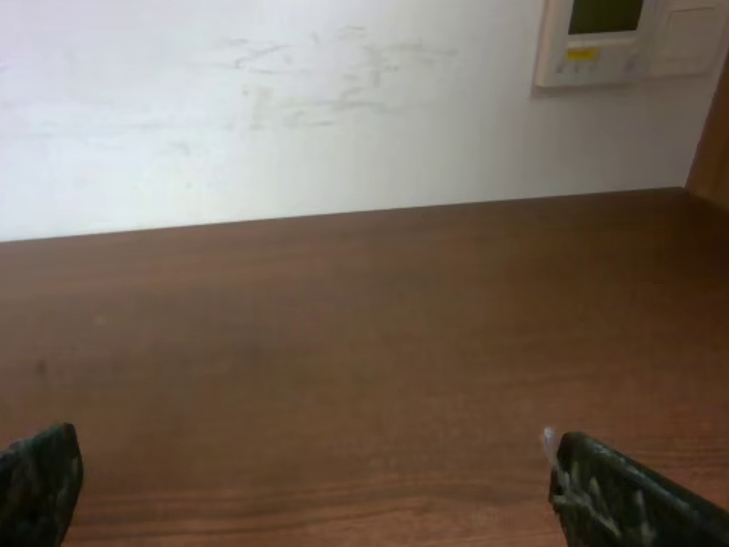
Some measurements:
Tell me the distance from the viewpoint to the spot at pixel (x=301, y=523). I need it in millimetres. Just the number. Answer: 265
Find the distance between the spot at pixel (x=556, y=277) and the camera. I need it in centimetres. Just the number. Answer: 49.4
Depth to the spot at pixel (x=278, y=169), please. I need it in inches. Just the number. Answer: 23.3
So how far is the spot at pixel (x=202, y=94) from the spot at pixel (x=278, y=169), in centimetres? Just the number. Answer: 12.0
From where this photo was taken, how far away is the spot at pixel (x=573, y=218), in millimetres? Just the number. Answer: 618
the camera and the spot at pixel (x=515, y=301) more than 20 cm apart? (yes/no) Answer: Yes
